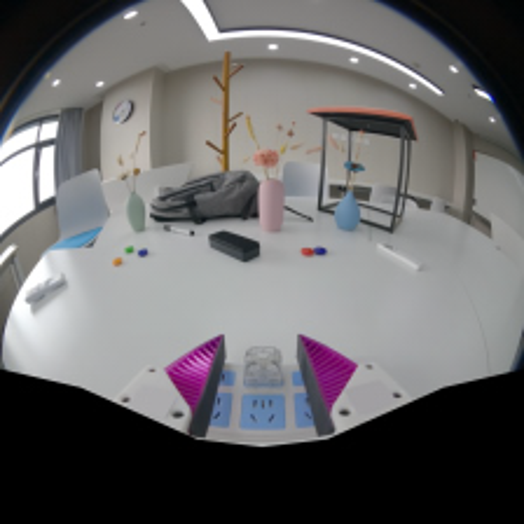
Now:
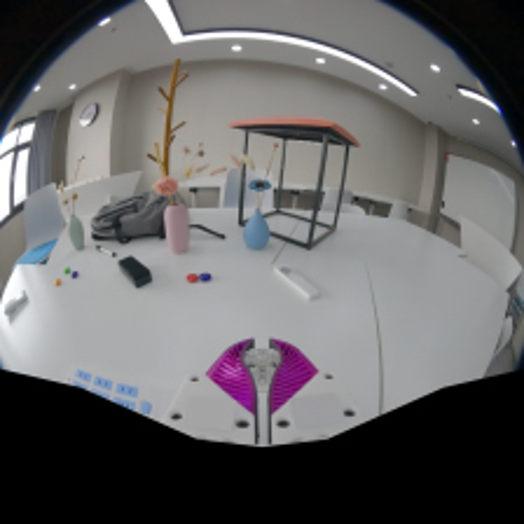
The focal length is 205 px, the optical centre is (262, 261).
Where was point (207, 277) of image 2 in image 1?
[321, 251]
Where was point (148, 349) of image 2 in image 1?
[297, 323]
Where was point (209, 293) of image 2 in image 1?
[330, 265]
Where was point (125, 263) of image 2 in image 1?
[220, 236]
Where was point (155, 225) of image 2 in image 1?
[238, 205]
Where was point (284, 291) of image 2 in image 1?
[395, 264]
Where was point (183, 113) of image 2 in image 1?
hidden
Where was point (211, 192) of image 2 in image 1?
hidden
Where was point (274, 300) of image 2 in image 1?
[392, 271]
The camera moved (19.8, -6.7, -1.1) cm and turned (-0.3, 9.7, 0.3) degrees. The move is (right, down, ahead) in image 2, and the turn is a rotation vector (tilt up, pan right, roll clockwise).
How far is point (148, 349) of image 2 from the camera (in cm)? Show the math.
Same point in image 1: (297, 323)
Lens distortion: too large to triangulate
Depth ≈ 28.7 cm
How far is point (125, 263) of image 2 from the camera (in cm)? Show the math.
Same point in image 1: (220, 236)
Lens distortion: too large to triangulate
Depth ≈ 47.6 cm
